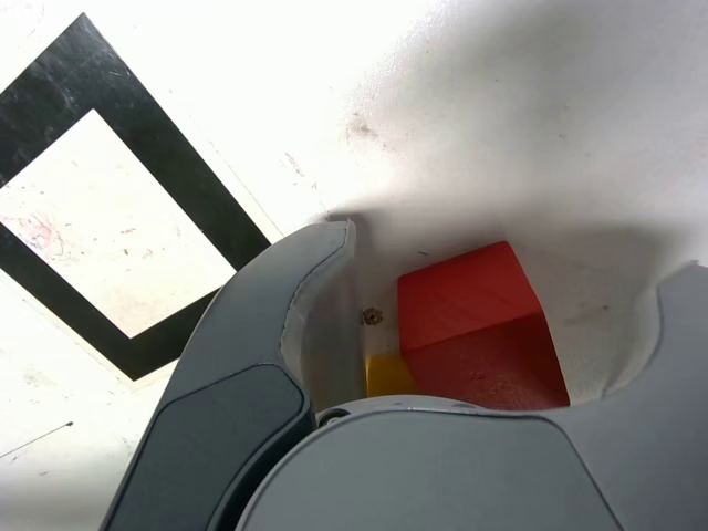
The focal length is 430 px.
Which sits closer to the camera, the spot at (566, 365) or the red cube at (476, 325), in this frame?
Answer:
red cube at (476, 325)
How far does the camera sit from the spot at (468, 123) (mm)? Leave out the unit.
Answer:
127
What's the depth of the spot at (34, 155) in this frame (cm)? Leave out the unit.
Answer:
14.1
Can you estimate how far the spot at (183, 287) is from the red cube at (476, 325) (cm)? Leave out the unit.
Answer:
10.9
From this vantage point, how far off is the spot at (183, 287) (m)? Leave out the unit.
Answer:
0.164
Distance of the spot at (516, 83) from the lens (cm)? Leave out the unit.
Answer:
12.0
